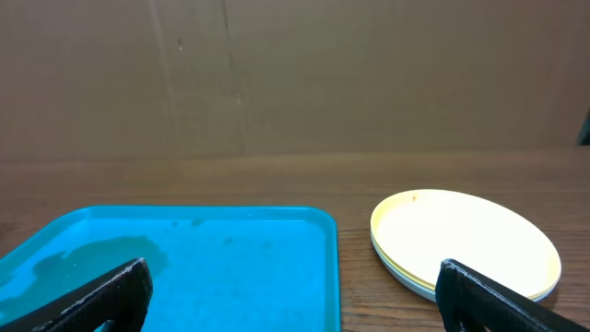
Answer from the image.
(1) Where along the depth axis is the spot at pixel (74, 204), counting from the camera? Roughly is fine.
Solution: 514 millimeters
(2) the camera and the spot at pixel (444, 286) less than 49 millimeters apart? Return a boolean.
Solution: False
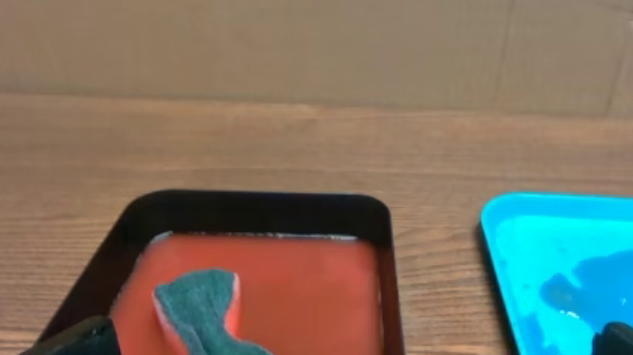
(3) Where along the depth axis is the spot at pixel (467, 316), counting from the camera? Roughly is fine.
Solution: 314 millimeters
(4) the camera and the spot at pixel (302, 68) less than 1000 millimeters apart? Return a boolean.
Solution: True
